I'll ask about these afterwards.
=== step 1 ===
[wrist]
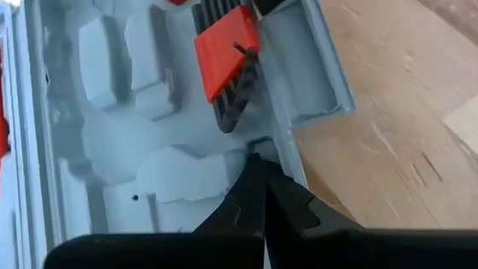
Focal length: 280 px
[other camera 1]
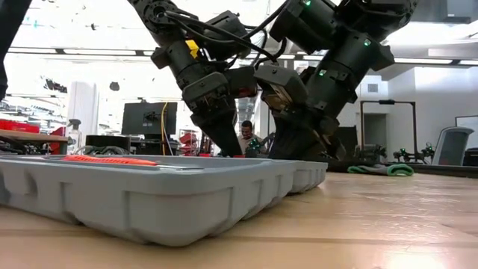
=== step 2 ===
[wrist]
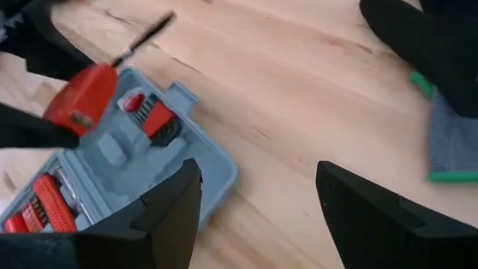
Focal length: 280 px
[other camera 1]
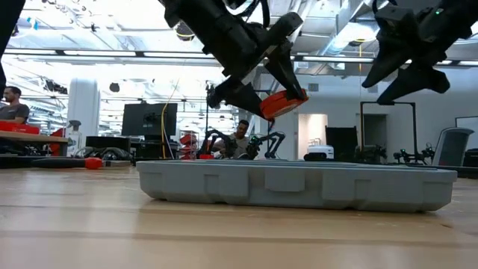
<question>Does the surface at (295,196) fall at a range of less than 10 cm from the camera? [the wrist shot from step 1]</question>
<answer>Yes.</answer>
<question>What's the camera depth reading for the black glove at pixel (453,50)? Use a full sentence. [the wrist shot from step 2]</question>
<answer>In camera coordinates, the black glove at pixel (453,50) has a depth of 19.6 cm.</answer>
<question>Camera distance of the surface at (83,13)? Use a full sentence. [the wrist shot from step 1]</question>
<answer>The surface at (83,13) lies at roughly 15.7 cm from the camera.</answer>
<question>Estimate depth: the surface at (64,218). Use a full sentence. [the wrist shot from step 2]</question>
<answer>The surface at (64,218) lies at roughly 29.1 cm from the camera.</answer>
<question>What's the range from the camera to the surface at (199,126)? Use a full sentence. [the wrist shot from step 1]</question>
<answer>The surface at (199,126) is at a depth of 12.3 cm.</answer>
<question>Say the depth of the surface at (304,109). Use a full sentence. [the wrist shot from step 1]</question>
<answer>The distance from the camera to the surface at (304,109) comes out to 9.7 cm.</answer>
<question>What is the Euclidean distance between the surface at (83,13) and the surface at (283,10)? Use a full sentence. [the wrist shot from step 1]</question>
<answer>Measured in 3D, the distance from the surface at (83,13) to the surface at (283,10) is 12.2 cm.</answer>
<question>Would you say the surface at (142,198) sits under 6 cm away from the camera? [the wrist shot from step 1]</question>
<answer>No.</answer>
